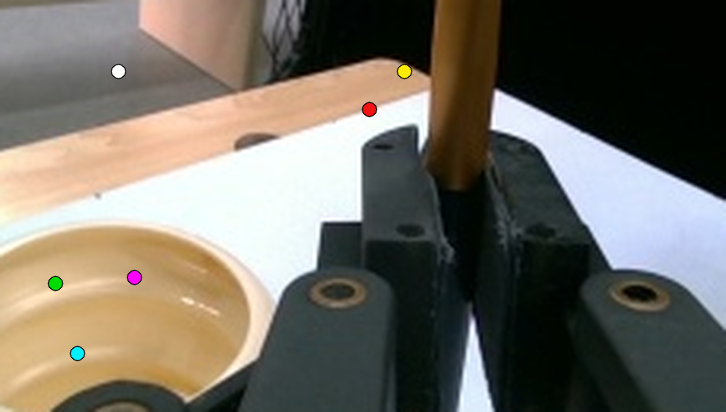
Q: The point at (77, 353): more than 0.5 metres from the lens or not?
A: No
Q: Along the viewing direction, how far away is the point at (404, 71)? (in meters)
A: About 0.707 metres
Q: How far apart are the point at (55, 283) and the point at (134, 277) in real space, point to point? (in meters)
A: About 0.025 metres
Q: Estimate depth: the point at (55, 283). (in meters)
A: About 0.220 metres
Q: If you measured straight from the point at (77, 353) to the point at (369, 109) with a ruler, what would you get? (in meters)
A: About 0.416 metres
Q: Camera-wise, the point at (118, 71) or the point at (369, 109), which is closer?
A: The point at (369, 109)
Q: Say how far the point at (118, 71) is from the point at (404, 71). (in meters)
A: About 1.588 metres
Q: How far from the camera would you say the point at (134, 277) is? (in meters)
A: About 0.235 metres
